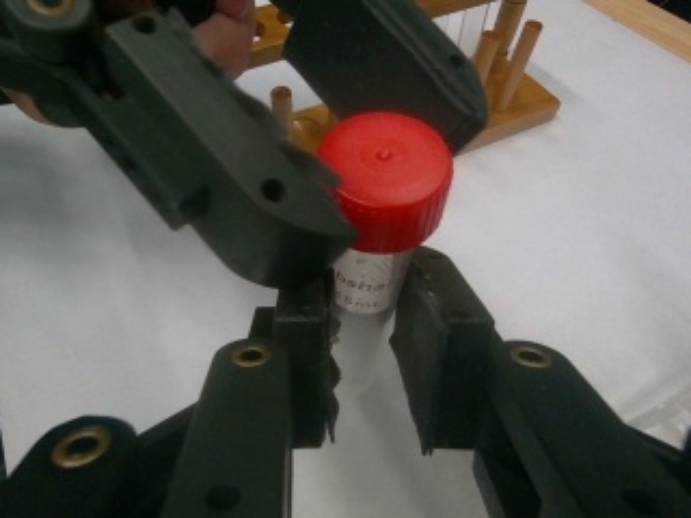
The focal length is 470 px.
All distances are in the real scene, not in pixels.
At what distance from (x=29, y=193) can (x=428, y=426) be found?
27.8cm

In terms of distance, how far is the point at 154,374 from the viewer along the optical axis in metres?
0.20

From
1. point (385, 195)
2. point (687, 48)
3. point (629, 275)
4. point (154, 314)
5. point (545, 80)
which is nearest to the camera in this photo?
point (385, 195)

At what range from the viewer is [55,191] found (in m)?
0.27

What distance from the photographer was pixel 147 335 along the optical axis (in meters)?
0.21

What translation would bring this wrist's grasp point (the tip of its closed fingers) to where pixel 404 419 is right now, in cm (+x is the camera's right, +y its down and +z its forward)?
(2.3, 6.2, 8.8)

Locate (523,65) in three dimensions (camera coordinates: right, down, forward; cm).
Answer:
(10.3, -11.2, 27.7)

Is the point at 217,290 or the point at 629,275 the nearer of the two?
the point at 217,290

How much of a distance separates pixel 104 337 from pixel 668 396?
25.6 cm

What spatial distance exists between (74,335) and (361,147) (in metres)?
0.21

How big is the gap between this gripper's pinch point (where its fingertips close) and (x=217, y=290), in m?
0.14

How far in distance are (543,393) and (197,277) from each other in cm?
20.1

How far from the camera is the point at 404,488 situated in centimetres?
18.5

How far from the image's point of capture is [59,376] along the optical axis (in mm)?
201

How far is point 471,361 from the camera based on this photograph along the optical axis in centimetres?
7.6

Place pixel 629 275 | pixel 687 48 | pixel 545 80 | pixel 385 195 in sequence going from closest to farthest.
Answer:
pixel 385 195 → pixel 629 275 → pixel 545 80 → pixel 687 48

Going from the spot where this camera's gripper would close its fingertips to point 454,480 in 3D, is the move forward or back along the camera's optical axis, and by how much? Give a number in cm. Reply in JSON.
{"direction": "forward", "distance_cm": 7.6}

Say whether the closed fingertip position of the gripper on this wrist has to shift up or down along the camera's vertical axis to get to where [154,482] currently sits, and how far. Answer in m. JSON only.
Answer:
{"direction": "down", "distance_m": 0.024}

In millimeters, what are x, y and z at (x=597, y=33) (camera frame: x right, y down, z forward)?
(206, -186, 396)

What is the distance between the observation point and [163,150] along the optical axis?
0.195 feet

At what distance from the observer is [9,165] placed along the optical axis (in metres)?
0.28

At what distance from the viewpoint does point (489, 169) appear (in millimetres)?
295

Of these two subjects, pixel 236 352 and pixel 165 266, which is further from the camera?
pixel 165 266

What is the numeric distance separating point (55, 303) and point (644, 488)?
0.25 m

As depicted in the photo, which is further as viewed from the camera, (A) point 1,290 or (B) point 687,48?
(B) point 687,48

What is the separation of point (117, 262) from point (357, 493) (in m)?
0.16

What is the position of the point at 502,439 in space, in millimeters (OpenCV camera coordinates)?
(24, 27, 73)
